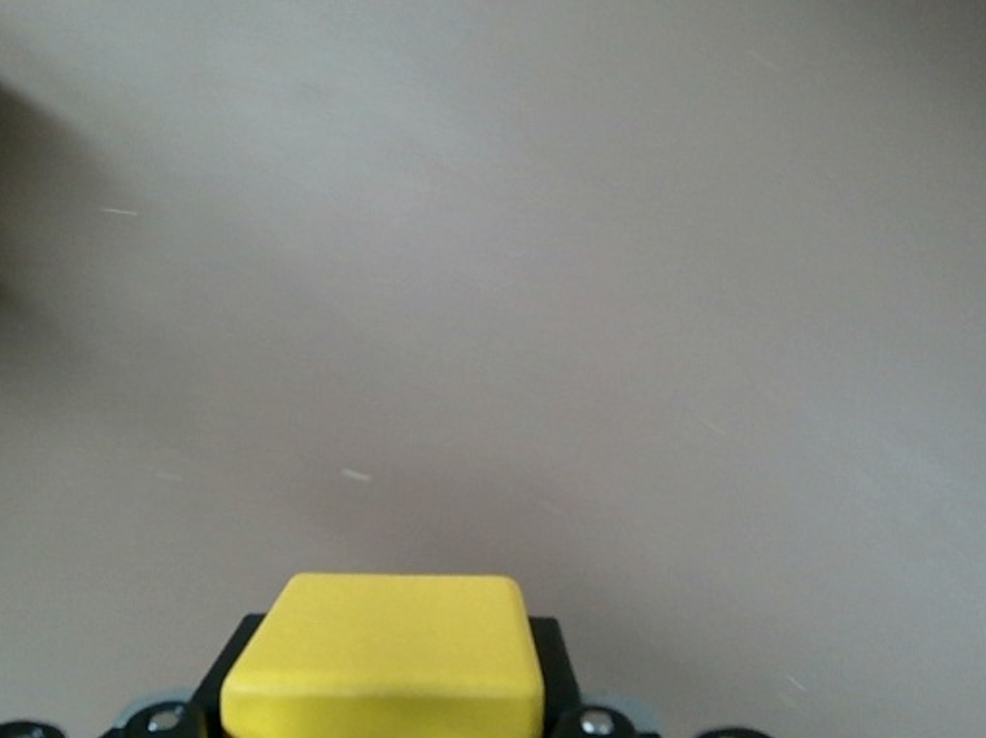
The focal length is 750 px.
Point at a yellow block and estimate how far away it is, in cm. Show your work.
Position in the image: (377, 702)
Opposite edges: (220, 709), (542, 709)
Size in pixels = 542 - 220 = 322 px
Actual size ≈ 5.0 cm
Distance = focal length × actual size / size in pixels = 750 × 5.0 / 322 = 11.6 cm
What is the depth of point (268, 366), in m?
0.396
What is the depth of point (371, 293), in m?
0.390
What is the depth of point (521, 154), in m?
0.382
